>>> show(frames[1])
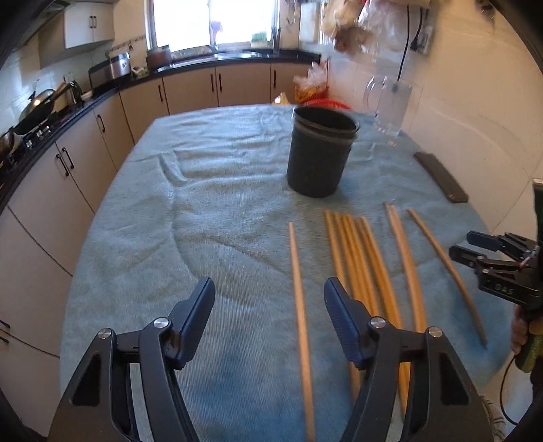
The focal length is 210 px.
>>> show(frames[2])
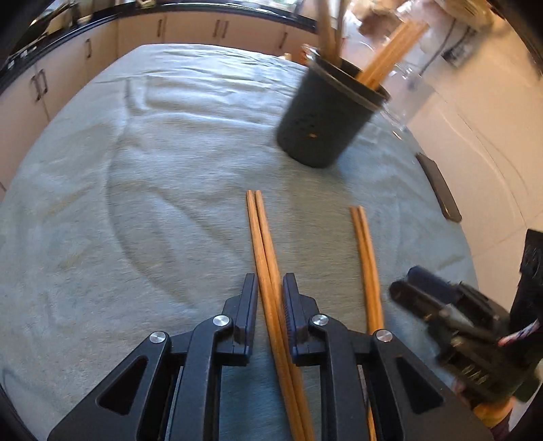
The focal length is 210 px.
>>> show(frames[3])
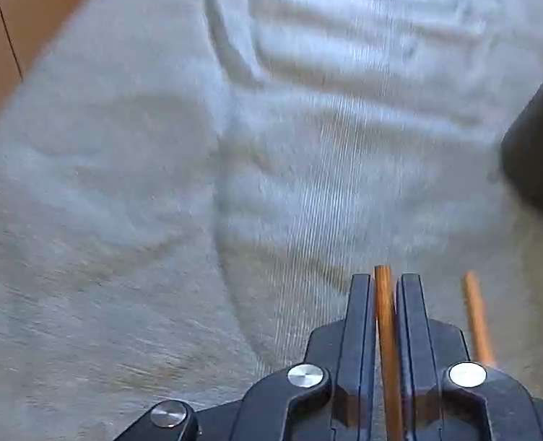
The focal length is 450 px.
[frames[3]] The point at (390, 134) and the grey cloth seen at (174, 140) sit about 0.12 meters from each other.
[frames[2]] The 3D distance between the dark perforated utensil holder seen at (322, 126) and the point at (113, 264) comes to 0.19 meters.
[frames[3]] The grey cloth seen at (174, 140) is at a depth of 0.22 meters.
